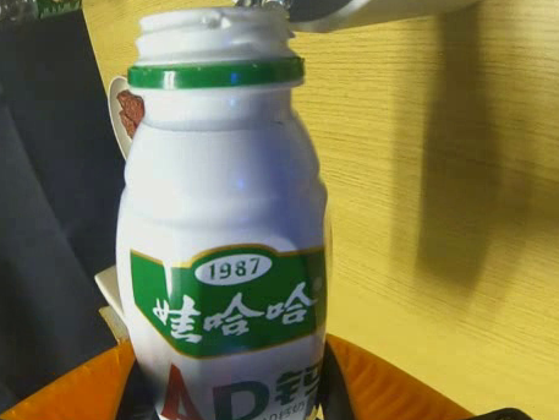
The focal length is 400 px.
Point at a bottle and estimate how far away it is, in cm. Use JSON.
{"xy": [223, 228], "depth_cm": 8.1}
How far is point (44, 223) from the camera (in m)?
0.72
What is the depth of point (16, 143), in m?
0.67
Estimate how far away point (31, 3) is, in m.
0.34
